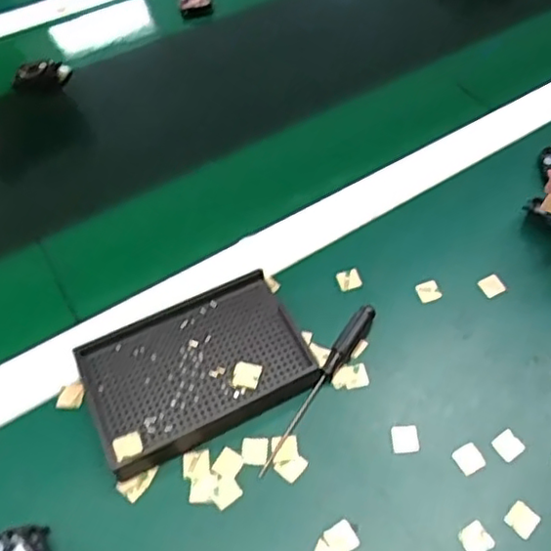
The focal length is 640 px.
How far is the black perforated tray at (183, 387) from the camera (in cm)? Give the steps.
Edges: (93, 423), (297, 329)
True size across the view ~ 14.8 cm
Size in pixels = sqrt((297 - 93)**2 + (423 - 329)**2) = 225 px
Distance = focal length * true size / size in pixels = 640 * 14.8 / 225 = 42.1 cm
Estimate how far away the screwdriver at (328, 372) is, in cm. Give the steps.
Edges: (374, 309), (260, 470)
True size across the view ~ 12.8 cm
Size in pixels = sqrt((374 - 260)**2 + (470 - 309)**2) = 197 px
Distance = focal length * true size / size in pixels = 640 * 12.8 / 197 = 41.6 cm
